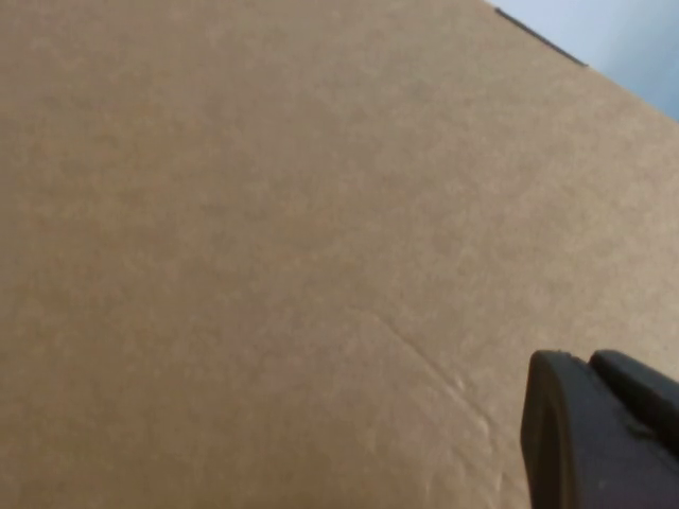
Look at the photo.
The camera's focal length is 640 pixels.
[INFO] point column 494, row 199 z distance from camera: 22 centimeters
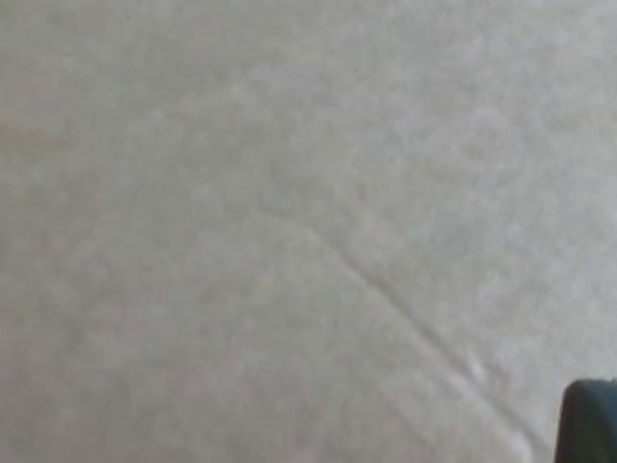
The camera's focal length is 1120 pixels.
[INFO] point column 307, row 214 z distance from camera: 16 centimeters
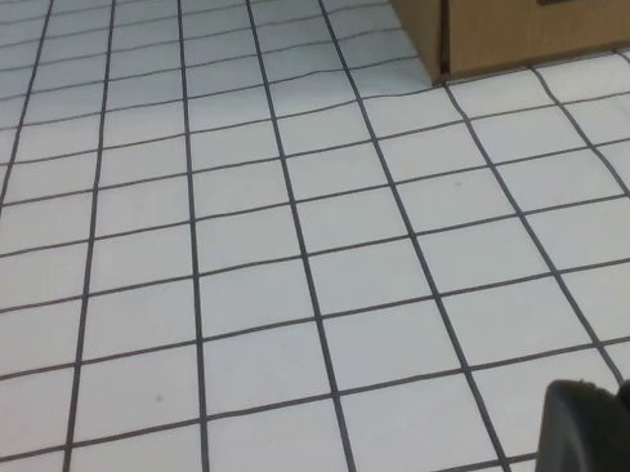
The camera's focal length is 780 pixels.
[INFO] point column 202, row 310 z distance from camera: 32 centimeters
